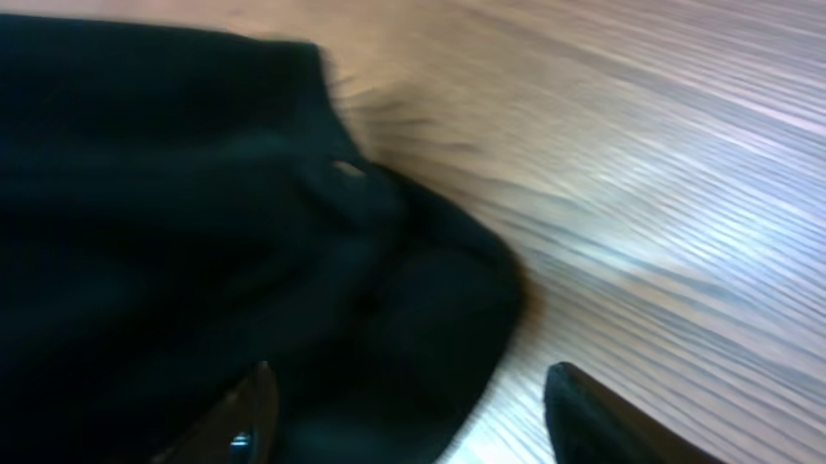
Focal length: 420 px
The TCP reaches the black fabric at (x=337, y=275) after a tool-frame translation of 5.4 centimetres to the left, 8.7 centimetres down and 19.5 centimetres forward.
